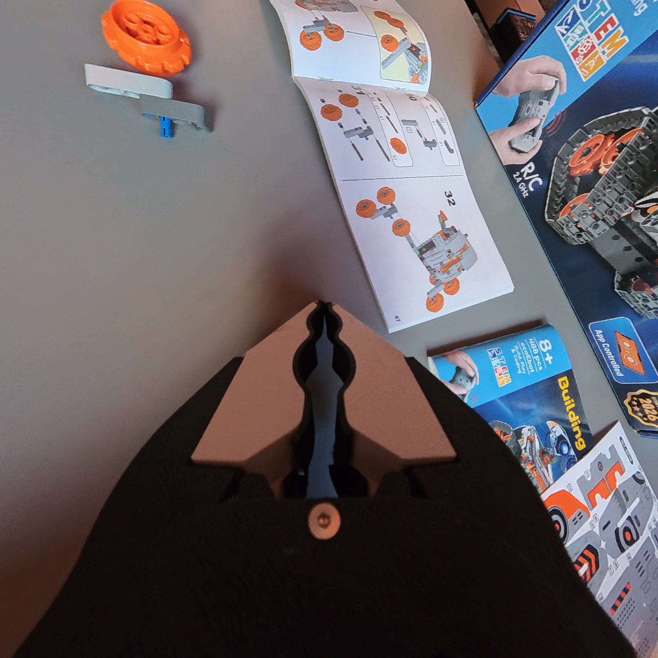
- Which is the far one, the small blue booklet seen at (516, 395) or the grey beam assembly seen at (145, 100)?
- the small blue booklet
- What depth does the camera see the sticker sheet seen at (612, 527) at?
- 18.9 centimetres
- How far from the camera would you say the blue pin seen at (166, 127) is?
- 14.1 centimetres
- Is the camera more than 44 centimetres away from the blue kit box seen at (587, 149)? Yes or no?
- no
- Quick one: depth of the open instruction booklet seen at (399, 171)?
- 19.9 centimetres
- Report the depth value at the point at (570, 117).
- 20.3 centimetres
